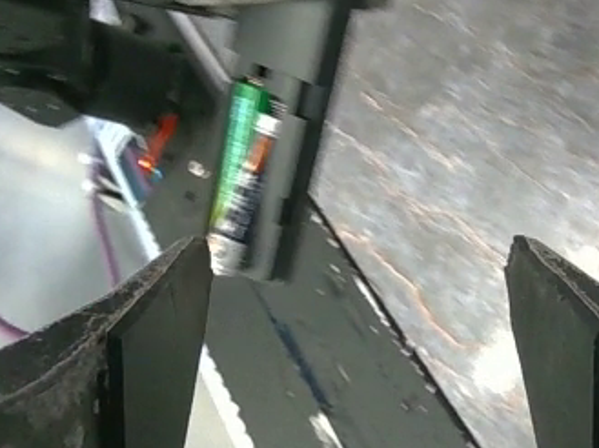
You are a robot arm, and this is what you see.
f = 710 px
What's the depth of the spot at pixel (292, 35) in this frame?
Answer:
17.1 cm.
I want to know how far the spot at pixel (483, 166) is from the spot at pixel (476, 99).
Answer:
3.4 cm.
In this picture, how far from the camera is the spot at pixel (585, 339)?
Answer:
9.6 cm.
